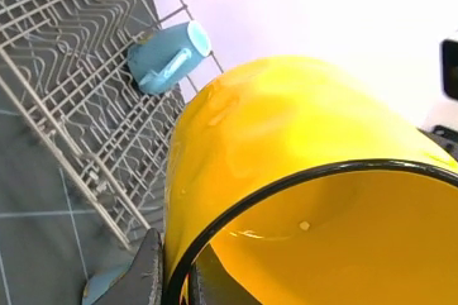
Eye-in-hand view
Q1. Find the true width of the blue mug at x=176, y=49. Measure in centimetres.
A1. The real-world width of the blue mug at x=176, y=49 is close to 7.6 cm.

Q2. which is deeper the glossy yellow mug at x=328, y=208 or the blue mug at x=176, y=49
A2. From the camera's viewpoint, the farther of the glossy yellow mug at x=328, y=208 and the blue mug at x=176, y=49 is the blue mug.

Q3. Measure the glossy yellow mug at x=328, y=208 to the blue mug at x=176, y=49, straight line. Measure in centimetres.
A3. A straight line from the glossy yellow mug at x=328, y=208 to the blue mug at x=176, y=49 would be 54.5 cm long.

